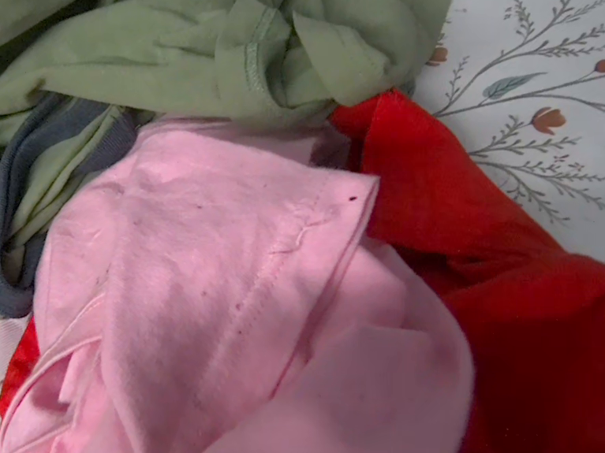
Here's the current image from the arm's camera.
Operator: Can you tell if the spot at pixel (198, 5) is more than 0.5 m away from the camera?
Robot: No
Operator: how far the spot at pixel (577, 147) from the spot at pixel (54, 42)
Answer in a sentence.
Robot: Measured in 3D, the distance from the spot at pixel (577, 147) to the spot at pixel (54, 42) is 0.27 m.
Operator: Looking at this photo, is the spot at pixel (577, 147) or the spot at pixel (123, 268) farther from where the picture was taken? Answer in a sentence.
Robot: Of the spot at pixel (577, 147) and the spot at pixel (123, 268), the one sitting further away is the spot at pixel (577, 147).
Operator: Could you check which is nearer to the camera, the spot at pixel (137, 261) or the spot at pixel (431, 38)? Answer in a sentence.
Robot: Weighing the spot at pixel (137, 261) against the spot at pixel (431, 38) for camera distance, the nearer is the spot at pixel (137, 261).
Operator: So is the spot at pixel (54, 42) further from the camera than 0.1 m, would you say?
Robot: Yes
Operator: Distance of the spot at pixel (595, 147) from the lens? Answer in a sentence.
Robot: The distance from the camera to the spot at pixel (595, 147) is 0.29 m.
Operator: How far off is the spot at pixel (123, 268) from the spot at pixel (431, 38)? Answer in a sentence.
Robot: The distance of the spot at pixel (431, 38) from the spot at pixel (123, 268) is about 0.25 m.
